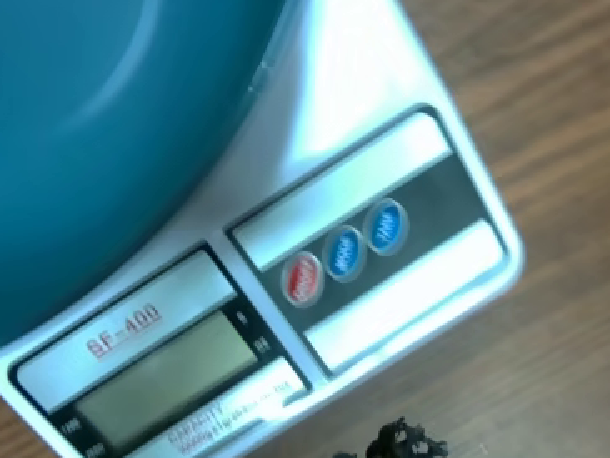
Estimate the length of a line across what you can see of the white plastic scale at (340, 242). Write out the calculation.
Actual size ≈ 15.1 cm
Edges: (4, 396), (456, 110)
Size in the image = sqrt((456 - 4)^2 + (396 - 110)^2) = 535 px
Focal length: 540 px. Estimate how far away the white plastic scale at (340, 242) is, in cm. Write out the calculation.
Depth = focal length * actual size / size in the image = 540 * 15.1 / 535 = 15.2 cm
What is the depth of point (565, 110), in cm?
17.6
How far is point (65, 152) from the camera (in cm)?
14.6
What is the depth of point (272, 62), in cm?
14.0
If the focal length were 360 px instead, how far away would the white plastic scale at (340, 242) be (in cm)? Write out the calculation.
Depth = focal length * actual size / size in the image = 360 * 15.1 / 535 = 10.2 cm
